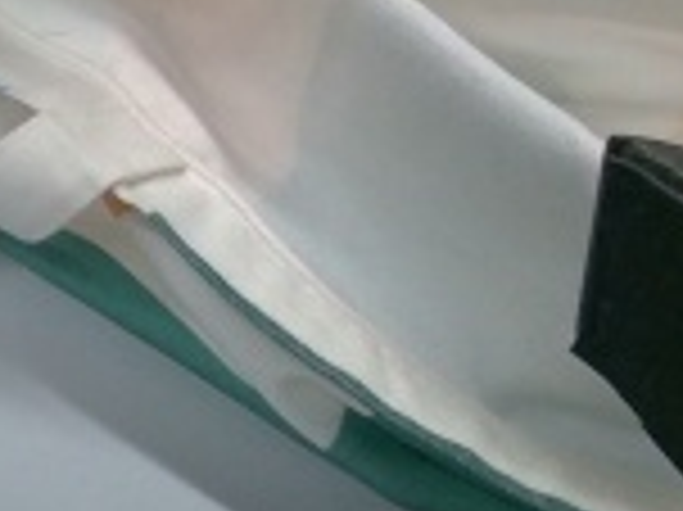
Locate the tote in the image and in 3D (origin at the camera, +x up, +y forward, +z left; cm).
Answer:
(481, 74), at (3.5, 19.3, -2.6)

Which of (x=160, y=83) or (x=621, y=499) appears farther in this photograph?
(x=160, y=83)

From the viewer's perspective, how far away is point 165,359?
0.811 ft

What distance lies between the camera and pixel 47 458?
0.734 ft

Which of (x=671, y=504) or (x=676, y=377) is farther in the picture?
(x=671, y=504)

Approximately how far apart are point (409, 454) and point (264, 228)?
2.26 inches

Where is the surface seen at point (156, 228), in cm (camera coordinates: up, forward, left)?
(0.6, 21.8, 4.2)

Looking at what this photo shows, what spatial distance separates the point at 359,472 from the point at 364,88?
8.3 centimetres

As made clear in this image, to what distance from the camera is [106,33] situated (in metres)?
0.25

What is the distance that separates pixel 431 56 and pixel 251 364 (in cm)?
7.6

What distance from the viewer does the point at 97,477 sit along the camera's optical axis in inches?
8.72

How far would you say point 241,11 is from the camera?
0.829 ft

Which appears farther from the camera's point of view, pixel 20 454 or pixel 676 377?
pixel 20 454

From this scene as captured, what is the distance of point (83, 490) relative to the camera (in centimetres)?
21.9

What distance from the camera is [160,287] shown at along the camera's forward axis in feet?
0.76

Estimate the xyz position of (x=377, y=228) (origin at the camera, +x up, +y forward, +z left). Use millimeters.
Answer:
(6, 222, -7)

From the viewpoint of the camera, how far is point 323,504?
8.70 inches

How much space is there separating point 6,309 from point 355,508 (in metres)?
0.11
